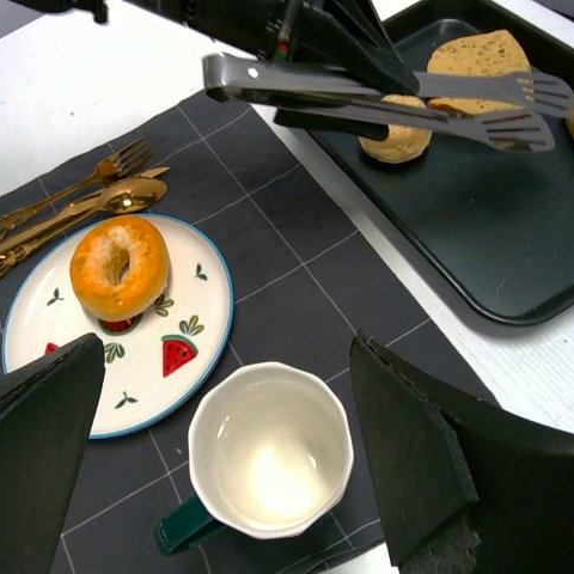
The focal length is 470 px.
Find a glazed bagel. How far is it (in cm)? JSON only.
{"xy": [120, 262], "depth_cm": 40.6}
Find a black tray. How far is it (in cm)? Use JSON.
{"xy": [524, 230], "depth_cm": 37.5}
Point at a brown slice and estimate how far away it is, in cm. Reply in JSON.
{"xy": [483, 54], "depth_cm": 44.1}
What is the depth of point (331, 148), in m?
0.43
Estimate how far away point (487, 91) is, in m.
0.32
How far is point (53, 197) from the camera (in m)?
0.50
